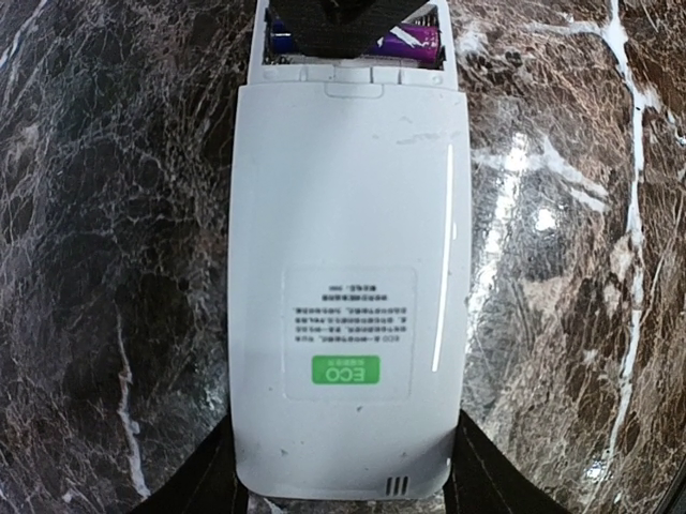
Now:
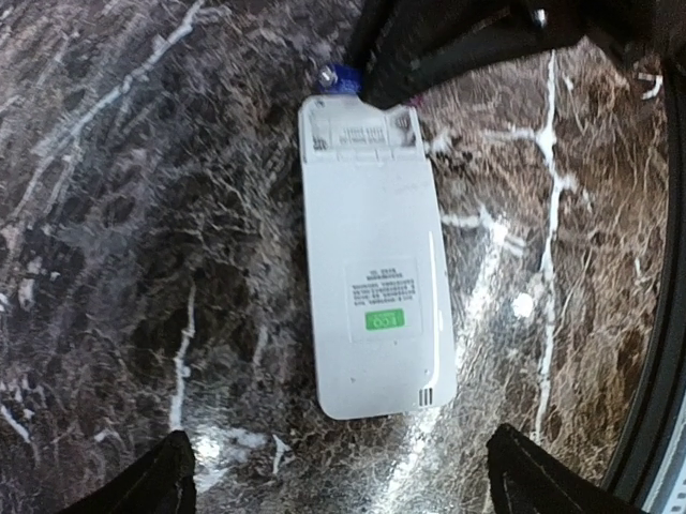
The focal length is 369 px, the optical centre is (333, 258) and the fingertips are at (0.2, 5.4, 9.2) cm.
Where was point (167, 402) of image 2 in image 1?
[124, 462]
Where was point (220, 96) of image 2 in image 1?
[125, 24]
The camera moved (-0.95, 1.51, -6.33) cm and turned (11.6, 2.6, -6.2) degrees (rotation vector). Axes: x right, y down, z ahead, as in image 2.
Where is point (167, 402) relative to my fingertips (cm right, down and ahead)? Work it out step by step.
Match in image 1: (124, 462)
Lens distortion: too large to triangulate
Depth by eye ≈ 14.1 cm
Right of the camera ≈ -7.2 cm
Down from the camera ≈ 6.3 cm
Offset = (right, down, depth) - fingertips = (-7.2, 6.3, 14.1) - (0.2, 5.4, 9.2) = (-7.4, 0.9, 4.9) cm
If I closed now, would that point be between the fingertips? no
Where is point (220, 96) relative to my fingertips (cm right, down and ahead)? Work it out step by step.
Match in image 1: (125, 24)
Lens distortion: too large to triangulate
Depth by eye ≈ 16.7 cm
Right of the camera ≈ -5.7 cm
Down from the camera ≈ -8.1 cm
Offset = (right, down, depth) - fingertips = (-5.7, -8.1, 16.7) - (0.2, 5.4, 9.2) = (-5.9, -13.5, 7.5) cm
If I closed now, would that point be between the fingertips? no
